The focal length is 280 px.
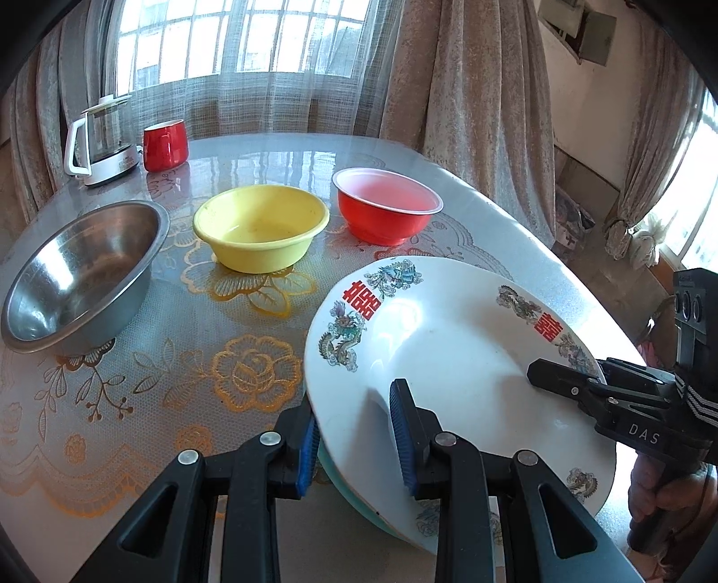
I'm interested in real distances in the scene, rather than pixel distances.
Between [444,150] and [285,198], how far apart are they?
76.1 centimetres

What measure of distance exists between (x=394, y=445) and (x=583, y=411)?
0.14 m

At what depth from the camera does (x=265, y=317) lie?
7.37 inches

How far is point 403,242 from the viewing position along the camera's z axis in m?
0.29

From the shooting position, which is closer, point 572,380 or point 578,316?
point 572,380

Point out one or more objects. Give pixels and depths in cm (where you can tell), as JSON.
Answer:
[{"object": "teal plate", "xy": [346, 489]}, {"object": "steel bowl", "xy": [80, 278]}, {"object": "table", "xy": [179, 380], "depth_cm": 14.0}, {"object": "white plate", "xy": [448, 341], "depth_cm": 18.0}, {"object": "red bowl", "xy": [386, 211], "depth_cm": 22.5}, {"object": "red mug", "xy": [165, 144], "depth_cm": 31.1}]

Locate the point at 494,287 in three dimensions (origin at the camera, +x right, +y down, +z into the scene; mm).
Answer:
(104, -20, 192)

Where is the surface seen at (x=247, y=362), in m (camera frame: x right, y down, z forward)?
(-0.069, 0.031, 0.160)

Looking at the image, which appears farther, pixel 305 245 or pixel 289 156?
pixel 289 156

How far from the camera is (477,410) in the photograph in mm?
150

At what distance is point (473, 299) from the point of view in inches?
7.52

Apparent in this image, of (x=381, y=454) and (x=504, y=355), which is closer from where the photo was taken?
(x=381, y=454)

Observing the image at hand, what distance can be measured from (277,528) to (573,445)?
17.4cm

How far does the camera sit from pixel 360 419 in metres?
0.10

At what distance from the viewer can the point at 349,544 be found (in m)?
0.10

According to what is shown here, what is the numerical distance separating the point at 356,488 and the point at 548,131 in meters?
1.40

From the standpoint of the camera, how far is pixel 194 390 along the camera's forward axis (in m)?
0.14

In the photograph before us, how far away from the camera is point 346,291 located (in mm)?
150
